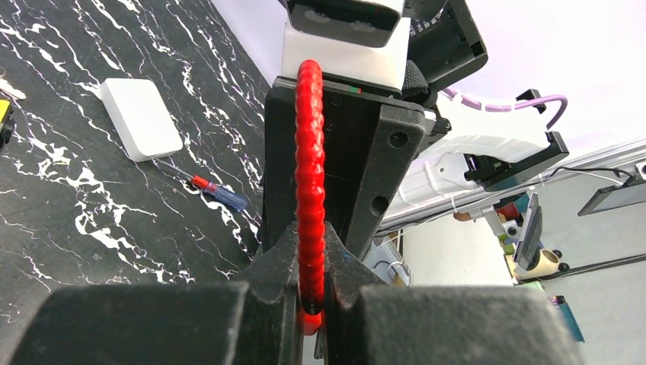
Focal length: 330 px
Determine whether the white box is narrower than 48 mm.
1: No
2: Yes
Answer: 1
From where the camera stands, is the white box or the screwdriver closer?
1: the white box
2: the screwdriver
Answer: 1
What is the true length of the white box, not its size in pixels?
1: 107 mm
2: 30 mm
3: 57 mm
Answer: 1
